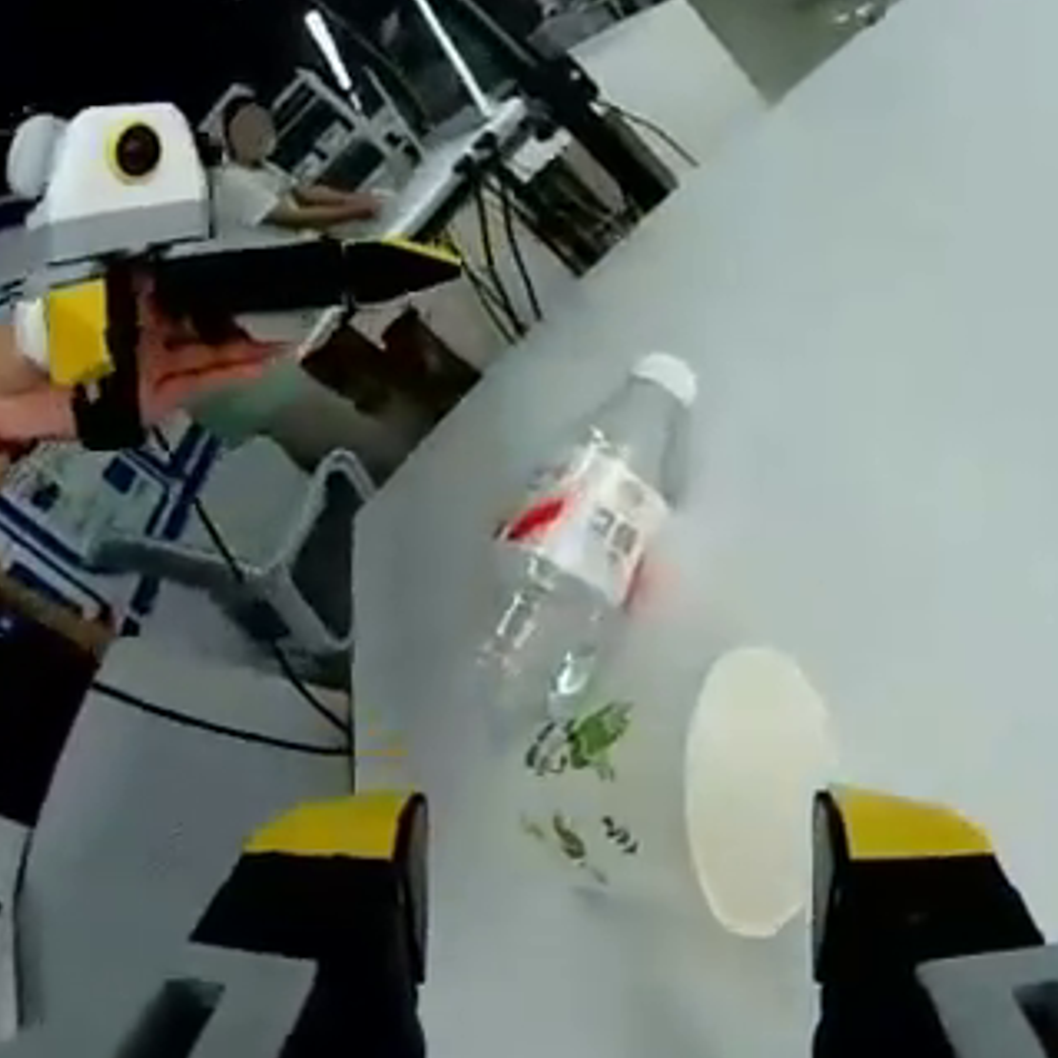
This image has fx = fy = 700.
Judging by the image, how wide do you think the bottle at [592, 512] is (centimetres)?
About 5.2 cm

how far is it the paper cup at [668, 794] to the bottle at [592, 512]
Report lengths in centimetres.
About 13.9 cm

